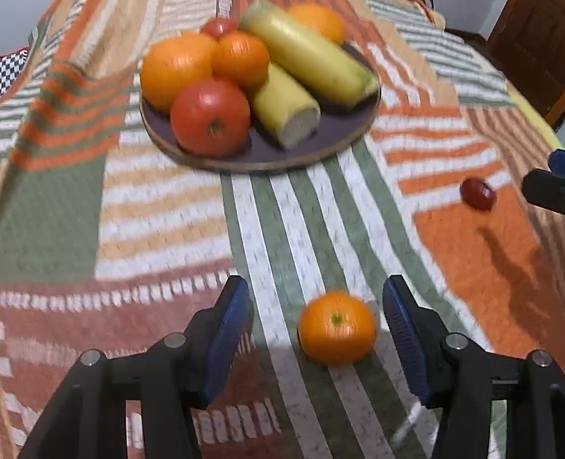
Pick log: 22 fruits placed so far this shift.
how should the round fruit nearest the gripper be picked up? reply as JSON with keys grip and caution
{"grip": "close gently around its sides", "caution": "it is round and may roll, so avoid nudging it"}

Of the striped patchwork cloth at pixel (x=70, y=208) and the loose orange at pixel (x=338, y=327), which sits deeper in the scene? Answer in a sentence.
From the camera's viewpoint, the farther of the striped patchwork cloth at pixel (x=70, y=208) and the loose orange at pixel (x=338, y=327) is the striped patchwork cloth.

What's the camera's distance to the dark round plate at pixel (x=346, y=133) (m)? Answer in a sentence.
The distance between the lens and the dark round plate at pixel (x=346, y=133) is 0.192 meters.

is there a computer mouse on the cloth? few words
No, no mouse there.

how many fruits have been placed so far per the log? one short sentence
22 fruits have been placed so far.

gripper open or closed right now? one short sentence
The gripper is open.

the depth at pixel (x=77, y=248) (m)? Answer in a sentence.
The distance between the lens and pixel (x=77, y=248) is 0.159 meters.

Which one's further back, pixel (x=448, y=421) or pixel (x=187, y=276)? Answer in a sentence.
As for pixel (x=448, y=421) and pixel (x=187, y=276), the farther away is pixel (x=187, y=276).

